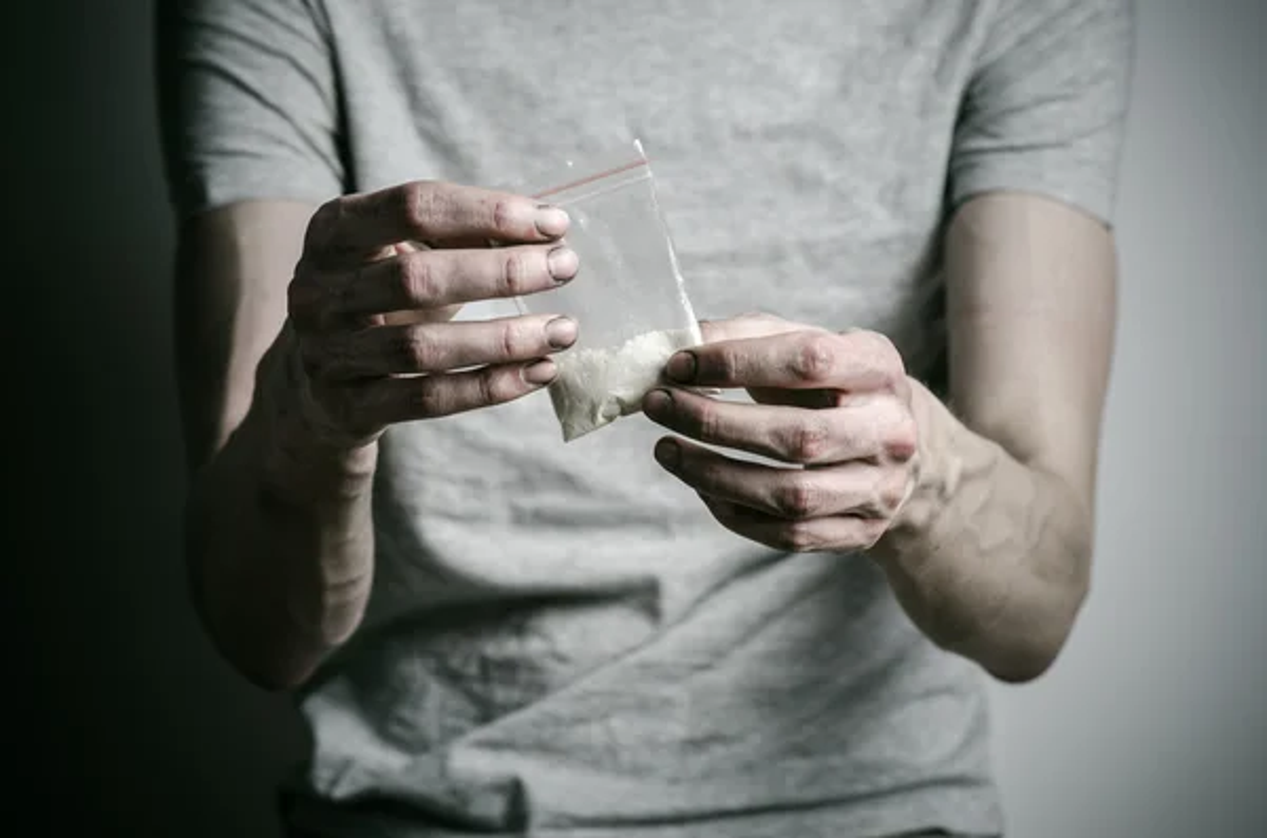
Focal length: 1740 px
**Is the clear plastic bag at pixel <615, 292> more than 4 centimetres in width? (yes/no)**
Yes.

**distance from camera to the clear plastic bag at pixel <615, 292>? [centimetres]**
57.1 centimetres.

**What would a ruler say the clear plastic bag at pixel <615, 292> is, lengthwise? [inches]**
3.5 inches.

